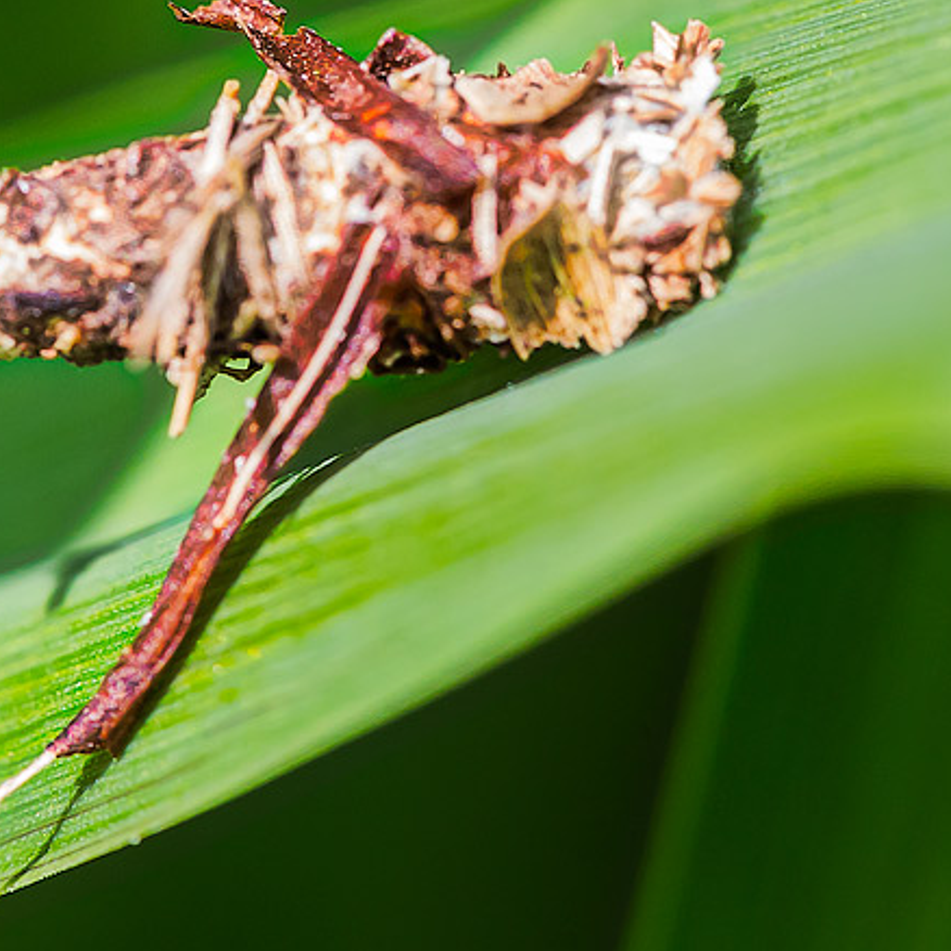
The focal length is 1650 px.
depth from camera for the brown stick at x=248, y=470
3.2 cm
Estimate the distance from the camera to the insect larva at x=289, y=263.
3.3 cm
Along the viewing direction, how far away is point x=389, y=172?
3.2 cm
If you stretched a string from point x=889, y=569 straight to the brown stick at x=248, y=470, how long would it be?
1.3 cm
